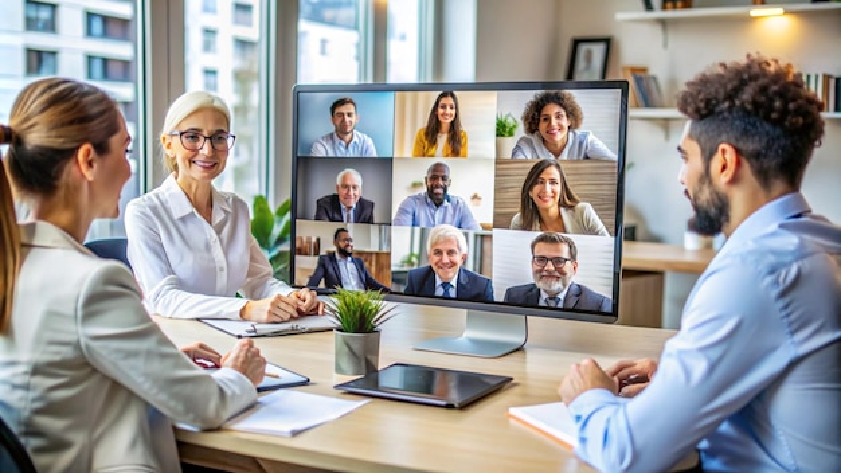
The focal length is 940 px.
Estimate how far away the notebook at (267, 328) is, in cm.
208.2
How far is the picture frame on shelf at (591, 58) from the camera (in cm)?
552.3
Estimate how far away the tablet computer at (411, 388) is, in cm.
160.2
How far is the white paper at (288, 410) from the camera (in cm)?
145.5
